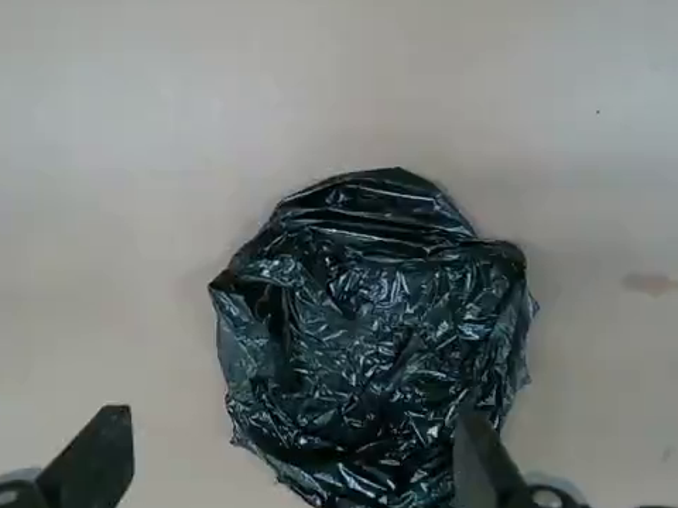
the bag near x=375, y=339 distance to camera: 60.2 cm
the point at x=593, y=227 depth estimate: 58.5 cm
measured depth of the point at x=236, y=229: 59.1 cm
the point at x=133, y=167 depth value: 58.0 cm
